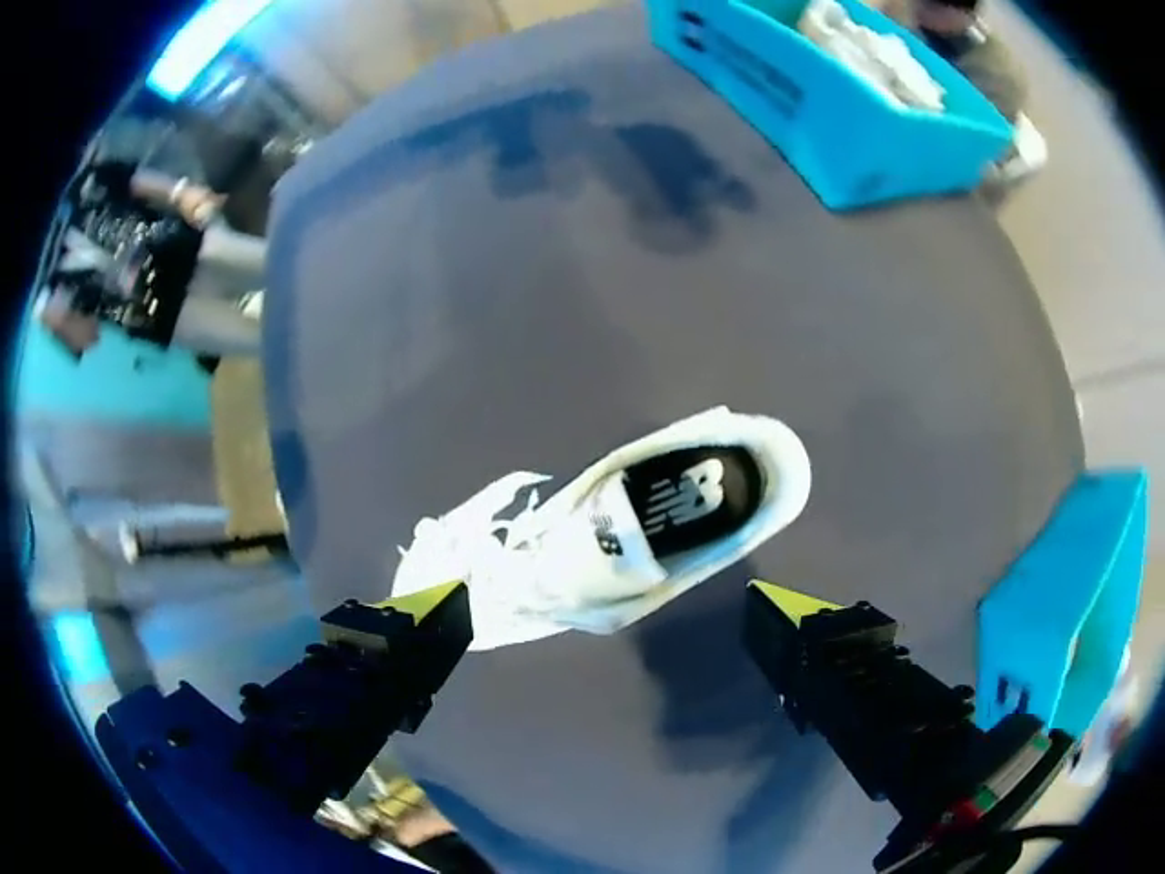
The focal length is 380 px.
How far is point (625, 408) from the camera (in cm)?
27.5
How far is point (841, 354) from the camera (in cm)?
25.8
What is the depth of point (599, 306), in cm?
28.2
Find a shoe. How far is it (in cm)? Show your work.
Pixel: (547, 558)
Edges: (582, 472), (630, 623)
Span in the image = √((630 - 582)² + (623 - 472)²) = 158 px
True span ≈ 7.7 cm
Distance from the camera = focal length · true span / span in the image = 380 · 7.7 / 158 = 18.5 cm
